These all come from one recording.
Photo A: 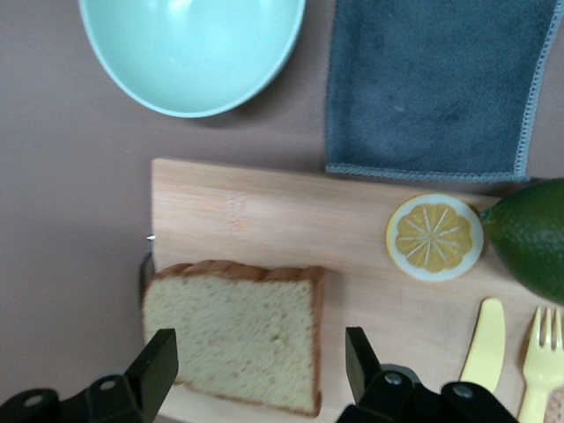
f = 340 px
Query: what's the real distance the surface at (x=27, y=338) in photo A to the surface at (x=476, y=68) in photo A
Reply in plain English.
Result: 18.0 inches
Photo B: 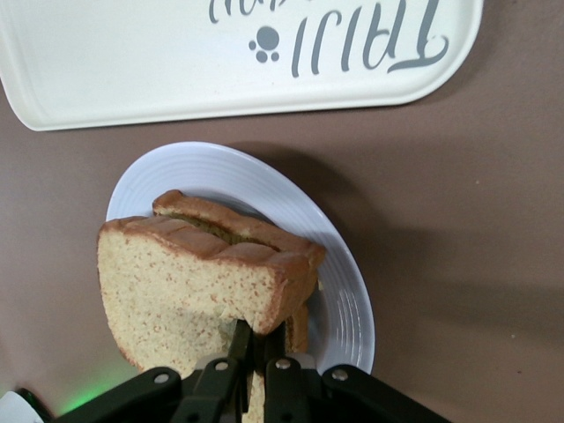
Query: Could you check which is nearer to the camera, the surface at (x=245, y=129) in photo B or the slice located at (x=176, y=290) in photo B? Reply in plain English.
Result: The slice located at (x=176, y=290) in photo B sits closer.
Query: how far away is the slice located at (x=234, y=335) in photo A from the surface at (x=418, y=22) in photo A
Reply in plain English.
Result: The distance is about 9.5 inches.
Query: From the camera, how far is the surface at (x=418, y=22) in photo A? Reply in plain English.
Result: Approximately 7.9 inches.
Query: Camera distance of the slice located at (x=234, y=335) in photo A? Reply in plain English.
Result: 10.0 inches.
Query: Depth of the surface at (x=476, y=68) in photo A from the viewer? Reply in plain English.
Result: Looks like 7.9 inches.
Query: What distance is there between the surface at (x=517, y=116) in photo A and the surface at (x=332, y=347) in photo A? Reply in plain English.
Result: Best guess: 7.8 inches.
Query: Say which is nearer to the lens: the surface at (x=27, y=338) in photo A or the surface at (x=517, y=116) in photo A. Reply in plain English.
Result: The surface at (x=517, y=116) in photo A sits closer.
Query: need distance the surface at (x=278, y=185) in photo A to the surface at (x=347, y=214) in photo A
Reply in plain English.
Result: Around 2.0 inches.
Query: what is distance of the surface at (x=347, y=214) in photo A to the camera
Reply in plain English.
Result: Roughly 9.1 inches from the viewpoint.
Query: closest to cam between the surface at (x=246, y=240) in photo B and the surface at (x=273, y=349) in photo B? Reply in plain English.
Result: The nearer one is the surface at (x=273, y=349) in photo B.
